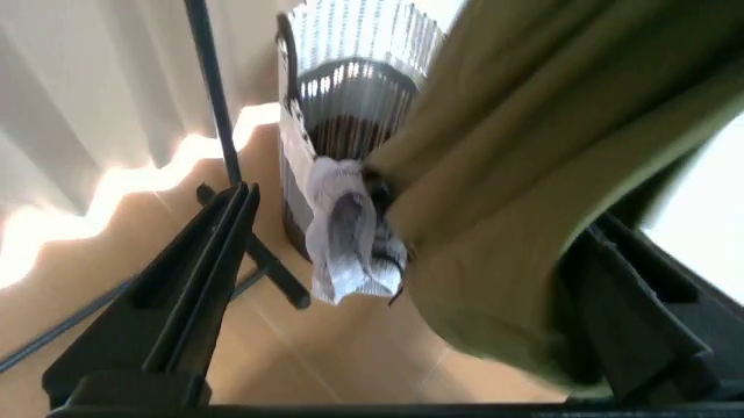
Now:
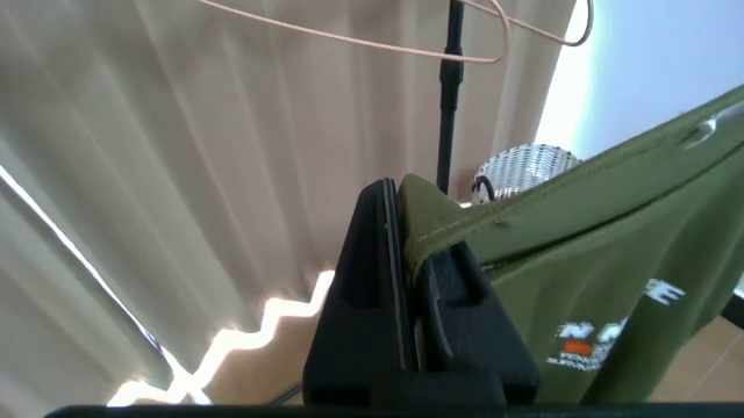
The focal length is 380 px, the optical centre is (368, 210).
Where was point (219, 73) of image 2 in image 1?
out of view
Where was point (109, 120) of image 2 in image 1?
out of view
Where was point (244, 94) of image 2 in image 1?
out of view
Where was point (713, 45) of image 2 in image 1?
out of view
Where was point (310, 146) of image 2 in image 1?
out of view
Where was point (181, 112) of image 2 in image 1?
out of view
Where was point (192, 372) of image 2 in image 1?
out of view
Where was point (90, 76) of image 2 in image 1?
out of view
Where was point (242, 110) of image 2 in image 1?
out of view
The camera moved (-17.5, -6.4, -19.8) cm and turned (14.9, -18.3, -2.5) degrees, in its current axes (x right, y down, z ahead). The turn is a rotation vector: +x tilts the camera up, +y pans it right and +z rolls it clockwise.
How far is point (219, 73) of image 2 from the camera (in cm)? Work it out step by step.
In image 1: out of view, so can't triangulate
Depth ~ 66.4 cm
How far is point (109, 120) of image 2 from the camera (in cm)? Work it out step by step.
In image 1: out of view, so can't triangulate
Depth ~ 60.9 cm
